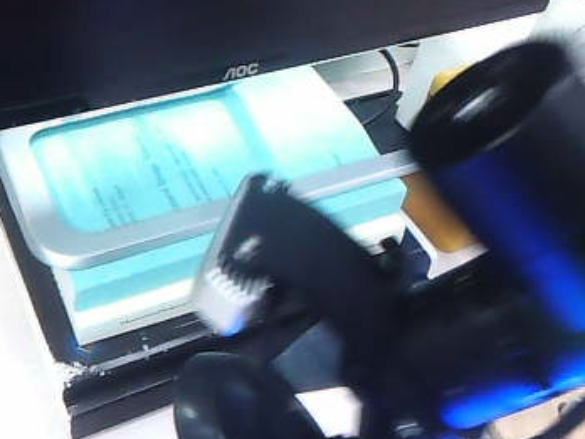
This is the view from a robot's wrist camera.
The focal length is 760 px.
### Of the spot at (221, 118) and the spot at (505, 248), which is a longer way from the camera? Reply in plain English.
It's the spot at (221, 118).

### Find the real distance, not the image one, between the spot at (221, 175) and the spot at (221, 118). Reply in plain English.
Estimated: 2.4 in.

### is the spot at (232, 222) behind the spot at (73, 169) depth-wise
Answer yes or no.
no

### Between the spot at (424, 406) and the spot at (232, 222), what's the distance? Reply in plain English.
Just about 3.8 in.

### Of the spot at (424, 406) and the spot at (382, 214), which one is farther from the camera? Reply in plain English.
The spot at (382, 214) sits farther back.

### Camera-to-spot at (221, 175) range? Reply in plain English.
It's 21.3 in away.

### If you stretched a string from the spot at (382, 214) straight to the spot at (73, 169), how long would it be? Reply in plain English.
Best guess: 9.0 in.

